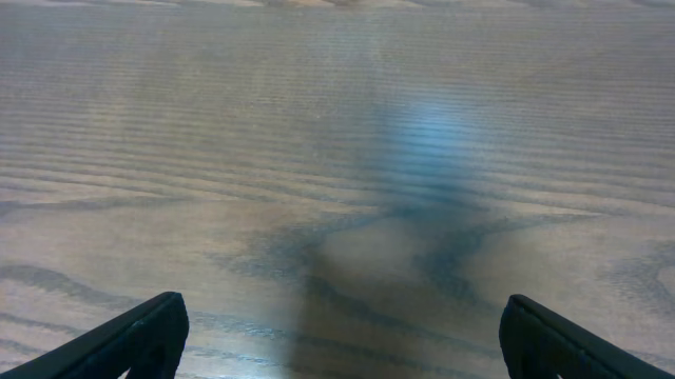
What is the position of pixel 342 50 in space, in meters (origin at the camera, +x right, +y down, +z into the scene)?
(0.001, -0.109, 0.264)

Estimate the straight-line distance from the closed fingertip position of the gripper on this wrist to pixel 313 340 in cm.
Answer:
9.9

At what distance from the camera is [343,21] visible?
0.28 meters

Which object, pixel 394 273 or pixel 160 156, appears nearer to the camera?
pixel 394 273

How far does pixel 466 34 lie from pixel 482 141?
0.321 ft

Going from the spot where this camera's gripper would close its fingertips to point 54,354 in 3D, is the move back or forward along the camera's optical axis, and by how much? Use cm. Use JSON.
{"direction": "back", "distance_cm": 3.4}

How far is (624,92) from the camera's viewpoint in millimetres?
235

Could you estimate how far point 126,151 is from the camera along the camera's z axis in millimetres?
236

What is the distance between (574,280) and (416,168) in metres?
0.11

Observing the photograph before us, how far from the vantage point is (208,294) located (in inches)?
7.64

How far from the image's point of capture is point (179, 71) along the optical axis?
0.866 ft

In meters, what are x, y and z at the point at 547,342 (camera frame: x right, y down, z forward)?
(0.045, 0.033, 0.074)

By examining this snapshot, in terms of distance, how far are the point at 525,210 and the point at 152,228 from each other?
0.23 m

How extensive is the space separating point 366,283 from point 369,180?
0.06m

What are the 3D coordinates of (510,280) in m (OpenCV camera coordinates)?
(0.094, 0.050, 0.188)

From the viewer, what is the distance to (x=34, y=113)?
0.26 meters

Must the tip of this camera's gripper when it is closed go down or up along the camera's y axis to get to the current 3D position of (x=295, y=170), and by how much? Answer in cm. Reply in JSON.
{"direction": "up", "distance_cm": 4.7}

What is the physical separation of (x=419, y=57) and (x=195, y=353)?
0.801 feet

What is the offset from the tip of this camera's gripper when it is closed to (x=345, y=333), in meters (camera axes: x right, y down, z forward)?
(0.004, 0.043, 0.087)

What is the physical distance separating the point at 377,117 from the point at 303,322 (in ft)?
0.46

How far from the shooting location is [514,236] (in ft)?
0.65

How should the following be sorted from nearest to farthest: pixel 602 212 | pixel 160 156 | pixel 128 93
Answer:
pixel 602 212 < pixel 160 156 < pixel 128 93

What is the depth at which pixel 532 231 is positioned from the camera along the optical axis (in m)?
0.20

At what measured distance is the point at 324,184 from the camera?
0.22 metres

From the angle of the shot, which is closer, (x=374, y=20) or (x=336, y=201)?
(x=336, y=201)

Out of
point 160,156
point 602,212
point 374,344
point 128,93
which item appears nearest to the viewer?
point 374,344

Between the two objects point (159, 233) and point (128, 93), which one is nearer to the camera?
point (159, 233)
